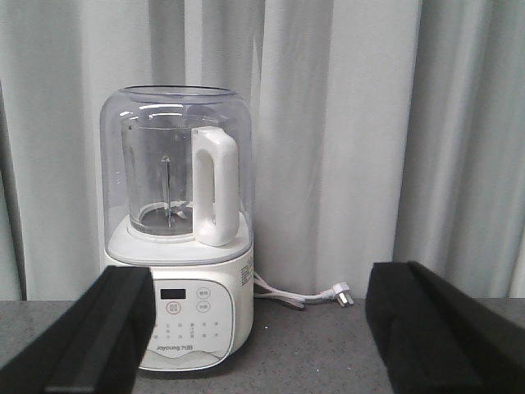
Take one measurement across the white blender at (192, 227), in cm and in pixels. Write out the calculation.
Actual size ~ 20.5 cm
Edge pixels: (104, 229), (251, 227)
Size in pixels = sqrt((251 - 104)**2 + (229 - 227)**2) = 147 px
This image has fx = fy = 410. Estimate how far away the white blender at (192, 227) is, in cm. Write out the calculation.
Distance from the camera = focal length * actual size / size in pixels = 410 * 20.5 / 147 = 57.2 cm
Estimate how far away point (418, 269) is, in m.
0.102
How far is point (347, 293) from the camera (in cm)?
70.8
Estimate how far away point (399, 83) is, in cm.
63.6
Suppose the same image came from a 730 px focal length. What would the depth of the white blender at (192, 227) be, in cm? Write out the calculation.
Distance from the camera = focal length * actual size / size in pixels = 730 * 20.5 / 147 = 101.8 cm
